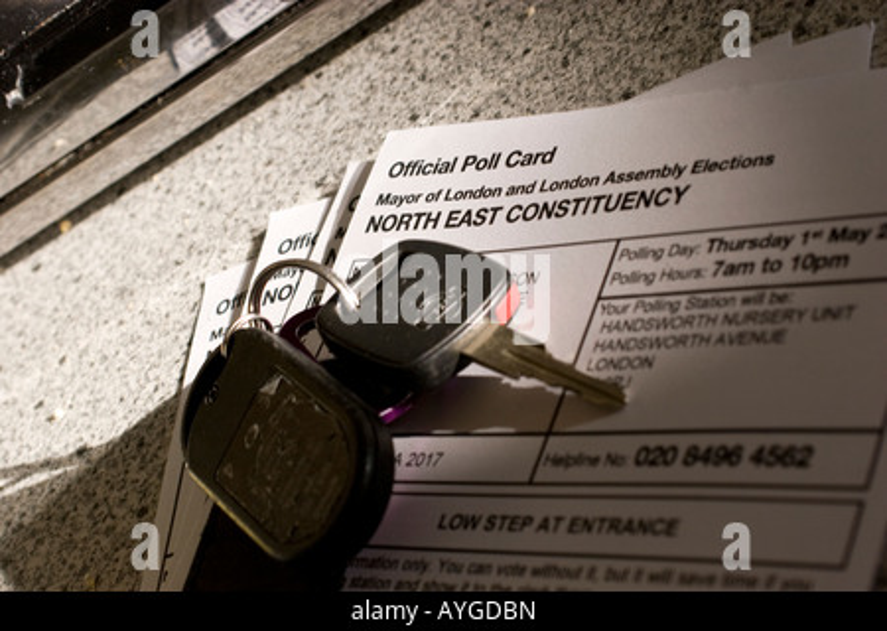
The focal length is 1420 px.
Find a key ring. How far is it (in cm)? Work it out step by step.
Location: (263, 282)
Edges: (225, 332), (334, 273)
Apparent size = √((334 − 225)² + (332 − 273)²) = 124 px
Real size ≈ 3.0 cm
Distance = focal length × real size ÷ apparent size = 1420 × 3.0 ÷ 124 = 34.4 cm
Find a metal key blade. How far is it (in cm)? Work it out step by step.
Location: (535, 365)
Edges: (468, 338), (623, 401)
Apparent size = √((623 − 468)² + (401 − 338)²) = 167 px
Real size ≈ 3.7 cm
Distance = focal length × real size ÷ apparent size = 1420 × 3.7 ÷ 167 = 31.5 cm
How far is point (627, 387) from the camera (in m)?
0.316
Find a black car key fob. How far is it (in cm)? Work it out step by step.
Location: (286, 448)
Edges: (211, 355), (363, 545)
Apparent size = √((363 − 211)² + (545 − 355)²) = 243 px
Real size ≈ 5.4 cm
Distance = focal length × real size ÷ apparent size = 1420 × 5.4 ÷ 243 = 31.6 cm
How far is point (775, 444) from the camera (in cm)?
29.3
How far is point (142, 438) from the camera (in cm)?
40.5
